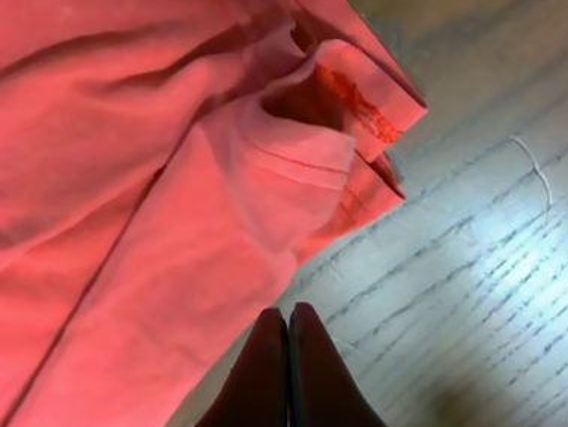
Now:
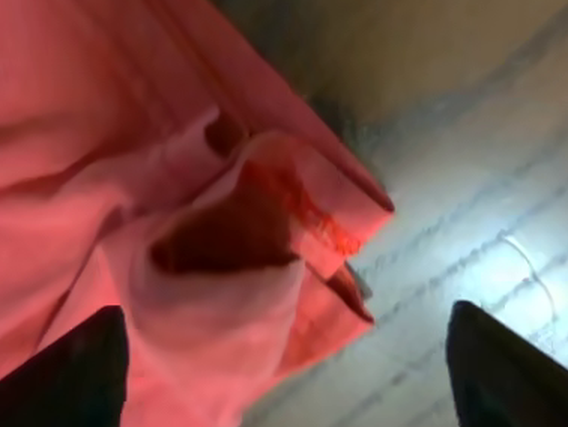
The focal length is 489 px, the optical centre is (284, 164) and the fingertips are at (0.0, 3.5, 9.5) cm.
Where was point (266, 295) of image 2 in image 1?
[332, 150]
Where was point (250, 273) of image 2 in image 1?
[323, 128]
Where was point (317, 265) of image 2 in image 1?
[363, 150]
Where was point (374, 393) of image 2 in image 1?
[400, 264]
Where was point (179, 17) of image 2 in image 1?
out of view
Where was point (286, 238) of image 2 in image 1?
[340, 127]
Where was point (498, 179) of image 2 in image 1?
[511, 89]
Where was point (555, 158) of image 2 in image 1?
[557, 73]
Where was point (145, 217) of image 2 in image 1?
[235, 99]
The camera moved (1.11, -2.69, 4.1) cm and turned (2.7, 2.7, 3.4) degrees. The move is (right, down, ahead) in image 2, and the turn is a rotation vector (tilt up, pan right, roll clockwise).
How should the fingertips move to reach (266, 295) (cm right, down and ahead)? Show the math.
Same point in image 1: (332, 150)
Lens distortion: small
Corrected for the turn = (332, 150) rotated by (-2.7, -2.7, -3.4) degrees = (309, 171)
Disparity in y = 171 - 295 = -124 px
Pixels from centre = 171 - 164 = 7 px
Depth = (focal length × move down - pixels from centre × move ahead) / disparity = (489 × (-2.69) - 7 × 4.1) / (-124) = (-1315.41 - 28.7) / (-124) = -1344.11 / (-124) = 10.8 cm
Right of the camera = (x - centre x) × depth / focal length = (266 - 284) × 10.8 / 489 = -0.4 cm
Down from the camera = (y - centre y) × depth / focal length = (295 - 164) × 10.8 / 489 = 2.9 cm
From the fingertips = (right, down, depth) - fingertips = (-0.4, 2.9, 10.8) - (0.0, 3.5, 9.5) = (-0.4, -0.6, 1.3) cm
If I closed now, would that point be between the fingertips? no
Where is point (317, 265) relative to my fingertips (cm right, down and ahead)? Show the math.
Same point in image 1: (363, 150)
Lens distortion: small
Corrected for the turn = (363, 150) rotated by (-2.7, -2.7, -3.4) degrees = (339, 169)
Disparity in y = 169 - 265 = -96 px
Pixels from centre = 169 - 164 = 5 px
Depth = (focal length × move down - pixels from centre × move ahead) / disparity = (489 × (-2.69) - 5 × 4.1) / (-96) = (-1315.41 - 20.5) / (-96) = -1335.91 / (-96) = 13.9 cm
Right of the camera = (x - centre x) × depth / focal length = (317 - 284) × 13.9 / 489 = 0.9 cm
Down from the camera = (y - centre y) × depth / focal length = (265 - 164) × 13.9 / 489 = 2.9 cm
From the fingertips = (right, down, depth) - fingertips = (0.9, 2.9, 13.9) - (0.0, 3.5, 9.5) = (0.9, -0.6, 4.4) cm
If I closed now, would that point be between the fingertips? no
